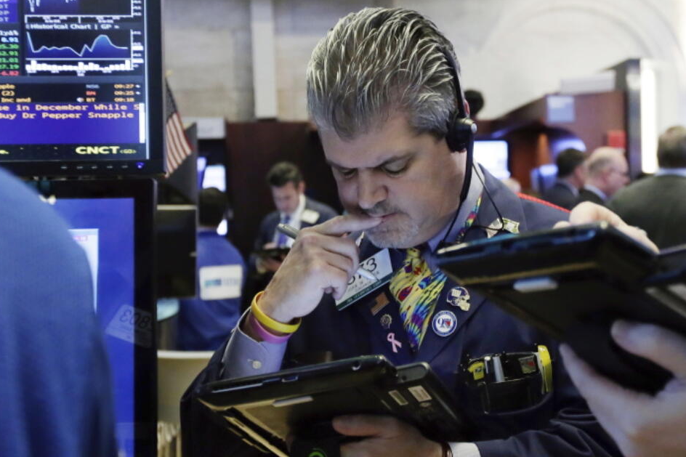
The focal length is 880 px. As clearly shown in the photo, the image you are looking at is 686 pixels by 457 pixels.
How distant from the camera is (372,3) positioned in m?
10.6

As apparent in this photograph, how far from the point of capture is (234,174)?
400 inches

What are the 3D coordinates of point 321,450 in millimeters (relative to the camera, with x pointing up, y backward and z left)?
(-348, -1387, 34)

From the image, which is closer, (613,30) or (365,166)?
(365,166)

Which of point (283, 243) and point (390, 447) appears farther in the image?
point (283, 243)

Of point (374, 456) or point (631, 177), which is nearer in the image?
point (374, 456)

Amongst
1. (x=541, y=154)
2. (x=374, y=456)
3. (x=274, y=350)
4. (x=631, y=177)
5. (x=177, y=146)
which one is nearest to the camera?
(x=374, y=456)

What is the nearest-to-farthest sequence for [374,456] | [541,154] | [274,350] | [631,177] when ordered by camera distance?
[374,456]
[274,350]
[631,177]
[541,154]

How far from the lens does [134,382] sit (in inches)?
64.8

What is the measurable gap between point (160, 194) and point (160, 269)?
0.56m

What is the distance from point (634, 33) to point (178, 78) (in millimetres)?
5590

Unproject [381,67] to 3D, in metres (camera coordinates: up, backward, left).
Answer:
(0.29, -1.58, -0.07)

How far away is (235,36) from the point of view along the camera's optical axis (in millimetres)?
10476

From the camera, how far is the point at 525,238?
2.60ft

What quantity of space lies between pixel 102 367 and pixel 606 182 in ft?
19.4

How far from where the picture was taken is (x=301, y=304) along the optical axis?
1558mm

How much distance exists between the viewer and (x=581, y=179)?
6.92 meters

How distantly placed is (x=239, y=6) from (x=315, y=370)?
385 inches

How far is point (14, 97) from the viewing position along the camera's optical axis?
1697 millimetres

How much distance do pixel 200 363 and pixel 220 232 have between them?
1.95 meters

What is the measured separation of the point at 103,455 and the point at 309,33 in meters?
10.1

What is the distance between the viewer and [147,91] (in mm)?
1707

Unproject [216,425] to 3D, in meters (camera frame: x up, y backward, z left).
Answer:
(-0.35, -1.58, 0.23)
